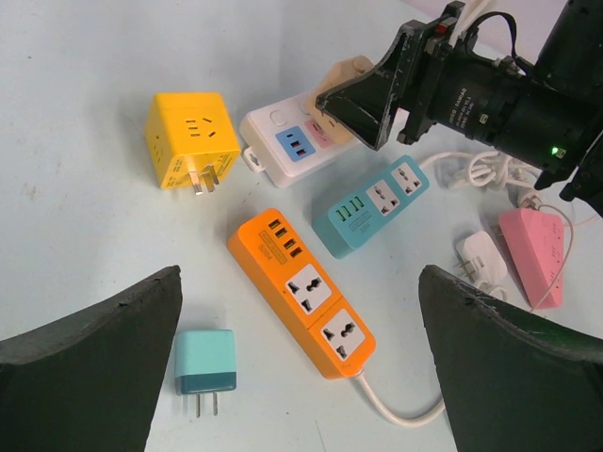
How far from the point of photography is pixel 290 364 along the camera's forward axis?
0.350 metres

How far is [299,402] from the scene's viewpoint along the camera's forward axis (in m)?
0.341

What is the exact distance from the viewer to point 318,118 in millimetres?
413

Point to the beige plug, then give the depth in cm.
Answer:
(342, 72), 35.9 cm

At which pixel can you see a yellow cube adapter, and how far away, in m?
[188,141], 0.317 m

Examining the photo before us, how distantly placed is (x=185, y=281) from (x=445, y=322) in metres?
0.256

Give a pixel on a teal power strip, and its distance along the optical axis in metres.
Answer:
(369, 204), 0.421 metres

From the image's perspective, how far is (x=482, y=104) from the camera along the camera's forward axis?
29.7 cm

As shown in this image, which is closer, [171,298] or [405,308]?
[171,298]

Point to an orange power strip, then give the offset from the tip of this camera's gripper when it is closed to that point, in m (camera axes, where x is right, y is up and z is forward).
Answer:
[301, 292], offset (0.001, -0.037, 0.197)

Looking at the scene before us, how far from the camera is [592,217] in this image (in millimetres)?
697

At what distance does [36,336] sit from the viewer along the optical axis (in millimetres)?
85

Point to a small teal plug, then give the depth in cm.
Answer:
[204, 361], 29.3 cm

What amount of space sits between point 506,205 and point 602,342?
566 mm

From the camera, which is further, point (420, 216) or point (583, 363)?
point (420, 216)

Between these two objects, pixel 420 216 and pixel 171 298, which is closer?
pixel 171 298

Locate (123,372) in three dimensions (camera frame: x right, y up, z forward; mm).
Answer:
(-45, -37, 101)

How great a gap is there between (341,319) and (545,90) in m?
0.234

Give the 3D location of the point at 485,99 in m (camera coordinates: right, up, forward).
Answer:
(0.135, 0.093, 0.295)

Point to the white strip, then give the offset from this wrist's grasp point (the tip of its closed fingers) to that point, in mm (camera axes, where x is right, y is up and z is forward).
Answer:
[278, 141], offset (-22, 102, 247)

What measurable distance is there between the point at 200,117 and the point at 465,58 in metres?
0.211

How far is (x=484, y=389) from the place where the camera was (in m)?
0.095

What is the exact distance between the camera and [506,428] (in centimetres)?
8.6
